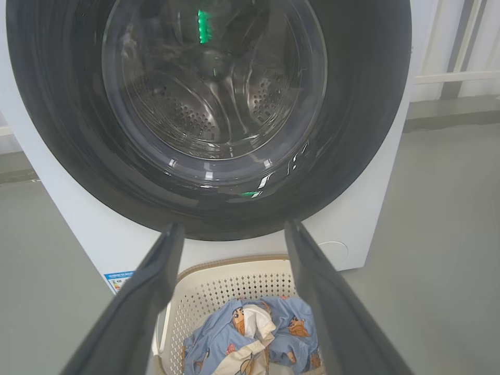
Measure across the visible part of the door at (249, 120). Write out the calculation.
True size ≈ 46.2 cm
Edges: (32, 120), (392, 120)
Apparent size = 392 − 32 = 360 px
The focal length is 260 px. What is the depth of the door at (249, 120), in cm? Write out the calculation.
Distance = focal length × true size ÷ apparent size = 260 × 46.2 ÷ 360 = 33.4 cm
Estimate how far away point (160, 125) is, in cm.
39.6
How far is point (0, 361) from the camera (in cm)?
50.1
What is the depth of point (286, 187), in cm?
40.6
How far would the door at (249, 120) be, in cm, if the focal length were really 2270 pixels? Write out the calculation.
Distance = focal length × true size ÷ apparent size = 2270 × 46.2 ÷ 360 = 291.3 cm
